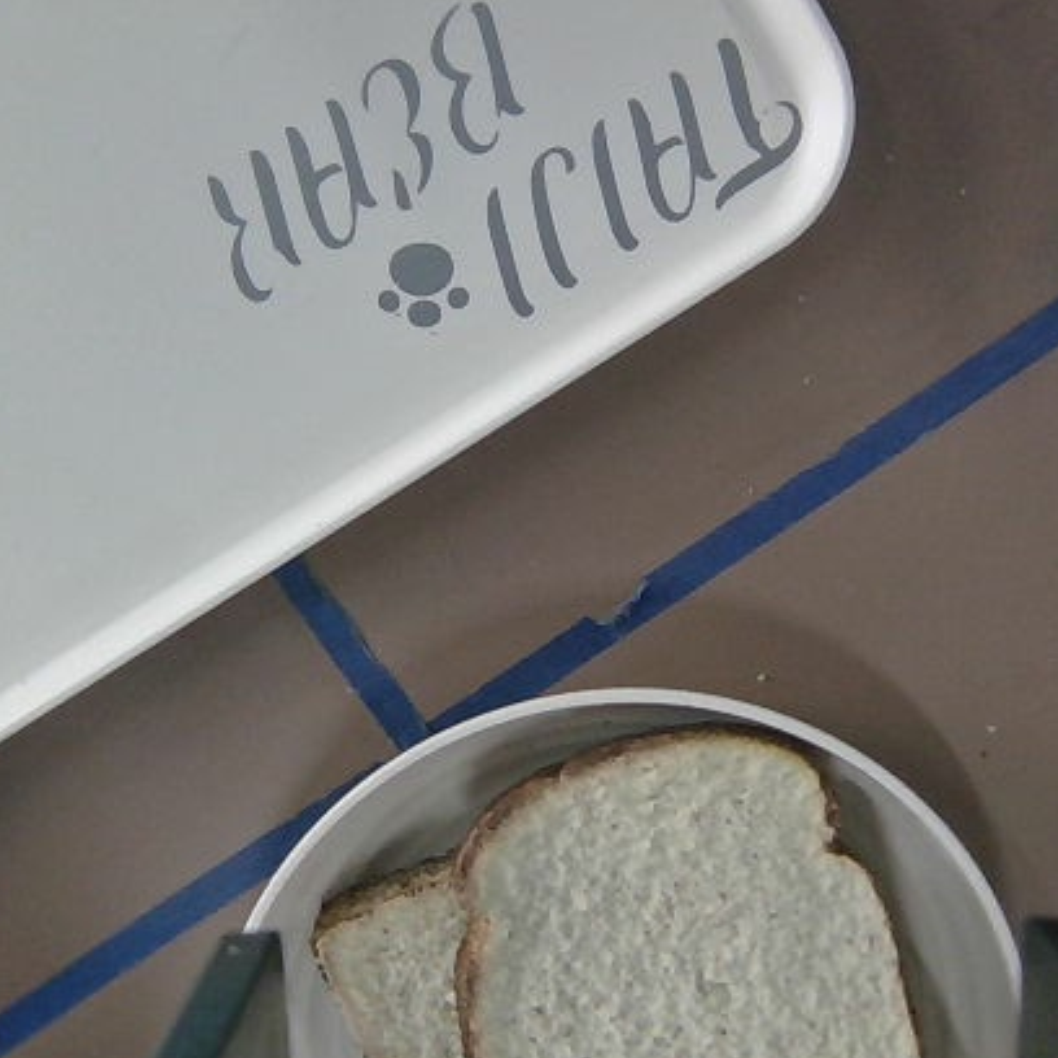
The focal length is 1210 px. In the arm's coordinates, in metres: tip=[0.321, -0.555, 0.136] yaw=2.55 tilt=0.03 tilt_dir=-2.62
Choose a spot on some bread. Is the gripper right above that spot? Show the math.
Bread: at (680, 971)
Going straight down, the gripper lands at: (601, 717)
Gap right in the picture: about 0.016 m
Gap up in the picture: about -0.058 m
Picture right, in the arm's axes = (cos(yaw), sin(yaw)) = (cos(2.55), sin(2.55)) = (-0.830, 0.558)
Picture up, in the arm's axes = (-sin(yaw), cos(yaw)) = (-0.558, -0.830)
Move = gap right * picture right + gap up * picture up = 0.016 * (-0.830, 0.558) + (-0.058) * (-0.558, -0.830) = (0.019, 0.057) m
Goal = tip + move = (0.321, -0.555) + (0.019, 0.057) = (0.340, -0.498) m
Length of the move = sqrt(0.019^2 + 0.057^2) = 0.060 m
Lined up (within 0.02 m)? 0.060 >= 0.02, so no
